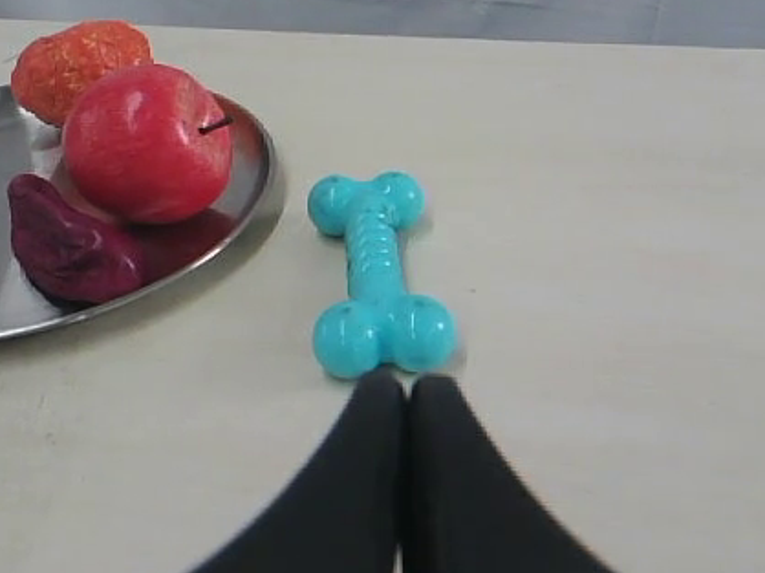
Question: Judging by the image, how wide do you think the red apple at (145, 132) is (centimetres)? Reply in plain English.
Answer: To grasp the red apple at (145, 132), the gripper must open about 8.3 cm.

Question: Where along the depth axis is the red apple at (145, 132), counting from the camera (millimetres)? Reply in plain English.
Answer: The range from the camera to the red apple at (145, 132) is 433 mm.

